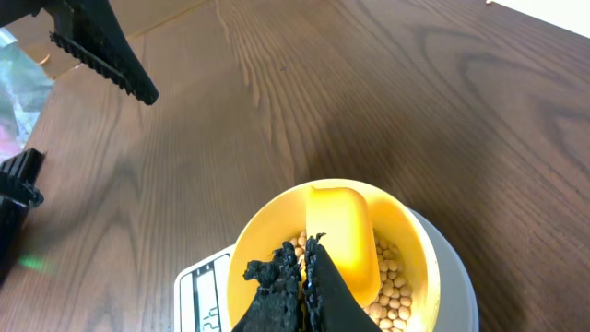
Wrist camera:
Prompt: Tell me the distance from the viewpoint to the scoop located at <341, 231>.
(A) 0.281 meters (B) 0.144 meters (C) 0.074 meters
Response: (B) 0.144 meters

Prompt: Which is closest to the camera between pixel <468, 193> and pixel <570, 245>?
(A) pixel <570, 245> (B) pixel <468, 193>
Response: (A) pixel <570, 245>

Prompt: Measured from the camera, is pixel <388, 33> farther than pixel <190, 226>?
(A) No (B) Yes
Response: (B) Yes

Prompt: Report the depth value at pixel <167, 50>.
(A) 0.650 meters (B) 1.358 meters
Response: (A) 0.650 meters

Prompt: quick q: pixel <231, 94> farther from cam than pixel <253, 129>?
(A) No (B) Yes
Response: (B) Yes

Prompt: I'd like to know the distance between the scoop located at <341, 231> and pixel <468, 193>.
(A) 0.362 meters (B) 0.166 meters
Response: (B) 0.166 meters

